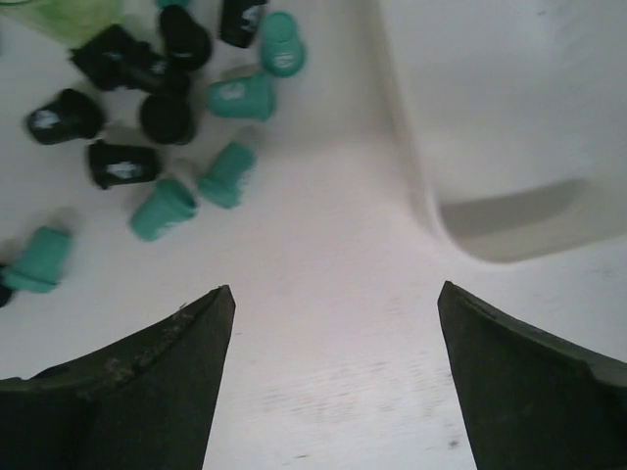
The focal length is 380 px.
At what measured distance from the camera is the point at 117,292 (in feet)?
0.97

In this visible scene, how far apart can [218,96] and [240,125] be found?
0.102 feet

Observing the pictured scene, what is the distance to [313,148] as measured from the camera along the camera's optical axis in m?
0.30

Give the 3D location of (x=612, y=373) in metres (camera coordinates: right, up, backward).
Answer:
(0.050, -0.023, -0.063)

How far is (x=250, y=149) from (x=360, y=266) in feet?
0.41

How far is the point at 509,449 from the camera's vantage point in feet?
0.29

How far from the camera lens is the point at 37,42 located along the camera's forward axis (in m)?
0.28

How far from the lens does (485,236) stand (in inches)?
11.96

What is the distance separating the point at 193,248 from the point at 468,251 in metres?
0.22

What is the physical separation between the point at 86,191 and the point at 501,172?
324 mm

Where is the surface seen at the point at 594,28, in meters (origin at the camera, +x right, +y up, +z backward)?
(0.219, 0.162, -0.297)

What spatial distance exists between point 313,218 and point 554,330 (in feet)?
0.71

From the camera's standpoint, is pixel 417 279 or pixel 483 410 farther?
pixel 417 279

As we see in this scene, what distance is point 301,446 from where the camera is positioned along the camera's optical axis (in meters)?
0.30

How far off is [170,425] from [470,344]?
0.08 metres

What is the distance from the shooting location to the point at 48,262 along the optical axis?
271 millimetres

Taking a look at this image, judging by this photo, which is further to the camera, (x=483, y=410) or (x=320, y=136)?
(x=320, y=136)

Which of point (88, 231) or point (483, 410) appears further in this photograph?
point (88, 231)

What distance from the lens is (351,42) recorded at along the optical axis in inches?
11.54

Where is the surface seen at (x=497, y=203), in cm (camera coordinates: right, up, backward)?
(14.6, 2.7, -30.4)

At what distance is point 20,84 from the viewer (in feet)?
0.94
